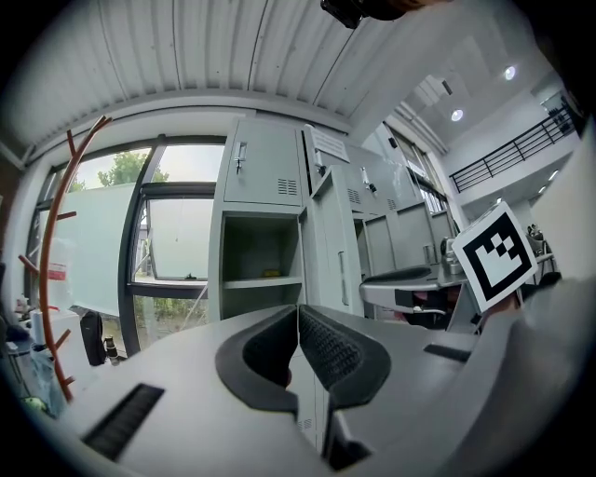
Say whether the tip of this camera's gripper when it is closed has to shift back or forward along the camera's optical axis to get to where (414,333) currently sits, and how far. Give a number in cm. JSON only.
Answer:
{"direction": "back", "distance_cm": 5.9}

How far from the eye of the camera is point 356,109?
53.61 inches

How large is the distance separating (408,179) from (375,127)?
894 mm

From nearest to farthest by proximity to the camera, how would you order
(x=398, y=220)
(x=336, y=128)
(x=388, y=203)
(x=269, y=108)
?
(x=398, y=220)
(x=388, y=203)
(x=269, y=108)
(x=336, y=128)

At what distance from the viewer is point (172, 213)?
1.04 metres

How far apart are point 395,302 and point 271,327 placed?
14.6 cm

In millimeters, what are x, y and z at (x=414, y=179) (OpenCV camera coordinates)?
(2774, -1350, 2688)

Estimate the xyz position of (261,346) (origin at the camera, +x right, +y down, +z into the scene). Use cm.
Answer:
(-2.1, 6.1, 6.5)

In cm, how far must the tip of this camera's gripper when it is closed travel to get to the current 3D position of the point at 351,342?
5.6

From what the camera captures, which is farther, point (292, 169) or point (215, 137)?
point (215, 137)

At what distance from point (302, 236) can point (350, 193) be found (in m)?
0.31

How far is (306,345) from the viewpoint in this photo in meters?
0.09

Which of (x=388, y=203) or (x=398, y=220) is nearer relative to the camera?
(x=398, y=220)

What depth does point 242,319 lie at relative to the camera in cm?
8.1

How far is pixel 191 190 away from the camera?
3.401ft

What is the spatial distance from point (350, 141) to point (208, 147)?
174.0 cm

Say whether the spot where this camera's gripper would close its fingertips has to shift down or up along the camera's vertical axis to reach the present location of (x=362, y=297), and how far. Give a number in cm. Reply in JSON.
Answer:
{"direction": "down", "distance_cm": 3.5}

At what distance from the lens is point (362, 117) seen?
130.8cm

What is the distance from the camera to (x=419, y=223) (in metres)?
0.40

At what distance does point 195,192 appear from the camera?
1057 millimetres

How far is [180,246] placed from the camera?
1.05m

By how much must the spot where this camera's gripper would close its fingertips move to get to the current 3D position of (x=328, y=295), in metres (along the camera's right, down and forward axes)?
(0.056, 0.079, 0.182)

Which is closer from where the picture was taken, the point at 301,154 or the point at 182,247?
the point at 301,154

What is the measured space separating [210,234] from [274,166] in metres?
0.33

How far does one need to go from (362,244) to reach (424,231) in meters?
0.25

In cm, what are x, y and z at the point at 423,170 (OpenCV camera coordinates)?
(419.8, -218.9, 360.0)

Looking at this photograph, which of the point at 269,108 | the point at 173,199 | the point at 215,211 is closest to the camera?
the point at 215,211
